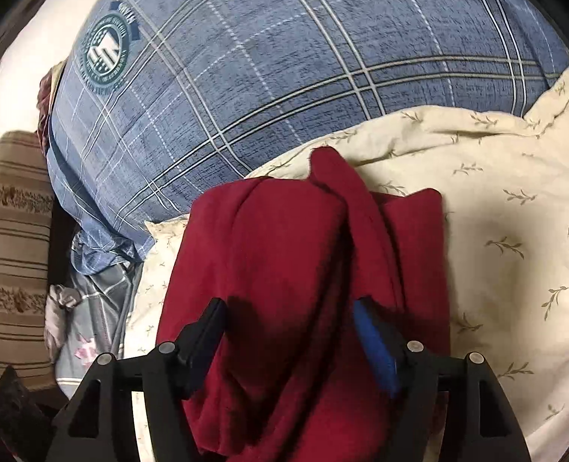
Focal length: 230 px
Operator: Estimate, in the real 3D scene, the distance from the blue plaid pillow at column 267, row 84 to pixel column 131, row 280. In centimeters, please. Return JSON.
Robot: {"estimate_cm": 48.7}
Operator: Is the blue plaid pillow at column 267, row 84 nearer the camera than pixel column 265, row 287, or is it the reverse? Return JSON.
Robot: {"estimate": "pixel column 265, row 287"}
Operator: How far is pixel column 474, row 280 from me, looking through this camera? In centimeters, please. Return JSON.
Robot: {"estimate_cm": 9.7}
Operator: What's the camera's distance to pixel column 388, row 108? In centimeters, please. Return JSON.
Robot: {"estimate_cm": 16.7}
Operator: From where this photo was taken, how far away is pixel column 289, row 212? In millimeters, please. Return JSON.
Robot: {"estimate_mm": 127}
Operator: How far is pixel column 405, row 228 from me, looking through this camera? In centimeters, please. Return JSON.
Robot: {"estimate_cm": 12.0}
